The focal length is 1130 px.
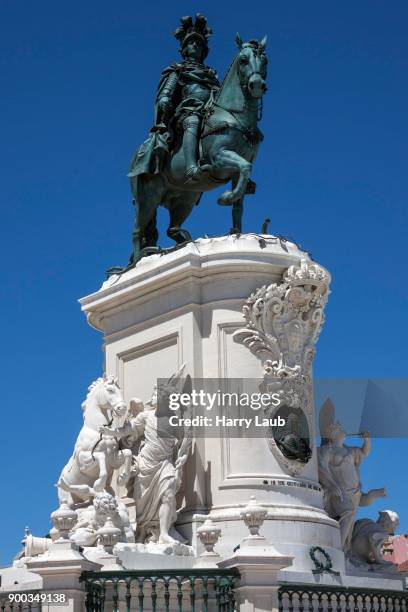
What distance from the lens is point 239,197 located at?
58.2 ft

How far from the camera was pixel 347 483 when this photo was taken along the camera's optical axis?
1764 centimetres

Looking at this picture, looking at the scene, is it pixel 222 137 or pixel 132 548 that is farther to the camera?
pixel 222 137

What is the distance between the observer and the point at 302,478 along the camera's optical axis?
54.0ft

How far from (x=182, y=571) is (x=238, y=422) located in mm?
3589

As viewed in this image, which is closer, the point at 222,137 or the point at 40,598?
the point at 40,598

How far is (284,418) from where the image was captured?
1655cm

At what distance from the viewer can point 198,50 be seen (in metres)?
19.7

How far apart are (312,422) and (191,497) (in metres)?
2.19

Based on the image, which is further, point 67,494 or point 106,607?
point 67,494

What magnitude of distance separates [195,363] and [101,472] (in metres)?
2.13

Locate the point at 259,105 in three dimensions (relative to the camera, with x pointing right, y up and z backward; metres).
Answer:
(0.90, 3.26, -18.33)

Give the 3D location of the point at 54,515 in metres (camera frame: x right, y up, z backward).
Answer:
(-1.75, -2.45, -13.20)

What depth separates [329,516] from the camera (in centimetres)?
1733

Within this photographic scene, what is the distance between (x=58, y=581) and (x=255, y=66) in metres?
8.90

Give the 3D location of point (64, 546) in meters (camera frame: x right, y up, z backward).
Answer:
(-1.60, -2.75, -12.91)

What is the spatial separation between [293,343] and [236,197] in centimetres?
256

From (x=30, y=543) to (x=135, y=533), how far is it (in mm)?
1498

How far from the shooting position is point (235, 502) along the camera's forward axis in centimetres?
1591

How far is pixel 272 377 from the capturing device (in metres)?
16.5

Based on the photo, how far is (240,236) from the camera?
17344 millimetres
